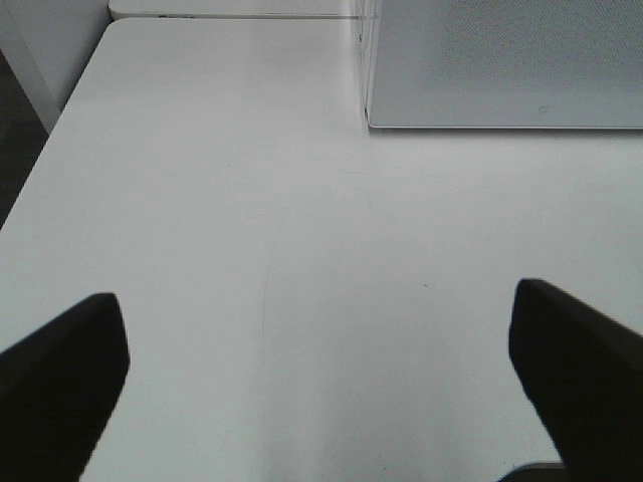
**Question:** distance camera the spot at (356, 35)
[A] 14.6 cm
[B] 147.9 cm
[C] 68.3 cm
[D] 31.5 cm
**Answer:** [C]

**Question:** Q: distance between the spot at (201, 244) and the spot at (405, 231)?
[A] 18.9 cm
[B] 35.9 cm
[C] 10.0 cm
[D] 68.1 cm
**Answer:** [A]

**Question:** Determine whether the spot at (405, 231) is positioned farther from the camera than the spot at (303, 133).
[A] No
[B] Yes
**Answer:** [A]

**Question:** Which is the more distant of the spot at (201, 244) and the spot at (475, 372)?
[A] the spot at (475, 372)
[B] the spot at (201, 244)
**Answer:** [B]

